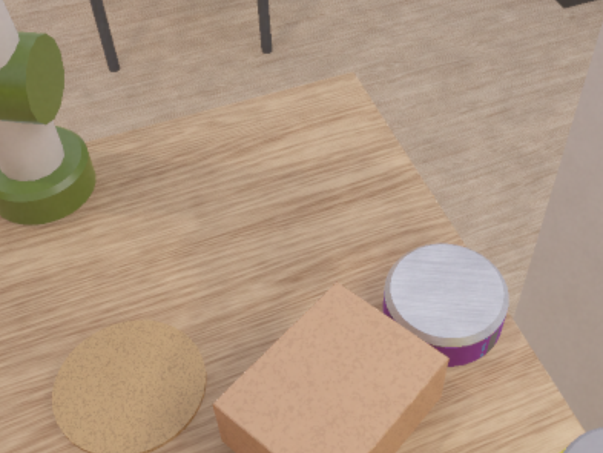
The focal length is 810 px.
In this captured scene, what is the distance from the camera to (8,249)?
0.625 meters

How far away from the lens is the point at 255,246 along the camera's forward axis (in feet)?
2.028

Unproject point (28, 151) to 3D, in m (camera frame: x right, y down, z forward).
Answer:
(-0.197, -0.054, 0.600)

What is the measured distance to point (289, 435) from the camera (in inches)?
18.30

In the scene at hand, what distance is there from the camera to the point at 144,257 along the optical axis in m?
0.616

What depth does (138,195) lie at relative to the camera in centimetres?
65.5

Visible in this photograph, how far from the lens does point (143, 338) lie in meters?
0.566

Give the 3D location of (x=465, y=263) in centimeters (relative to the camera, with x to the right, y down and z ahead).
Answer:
(11.4, 2.6, 55.7)

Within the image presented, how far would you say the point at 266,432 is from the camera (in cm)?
46.7

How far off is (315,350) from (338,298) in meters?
0.041

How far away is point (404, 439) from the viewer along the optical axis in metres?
0.510

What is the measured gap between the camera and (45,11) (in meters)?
2.195

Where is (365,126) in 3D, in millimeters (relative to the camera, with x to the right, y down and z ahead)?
(56, -86, 697)
